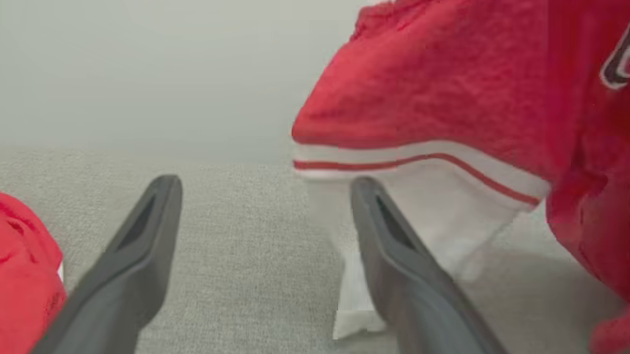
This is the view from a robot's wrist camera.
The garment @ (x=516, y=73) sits 17.1 centimeters from the camera.
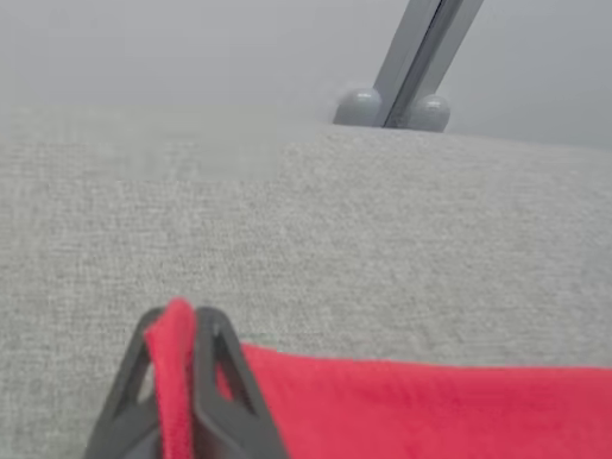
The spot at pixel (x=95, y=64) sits 48.5 centimeters from the camera.
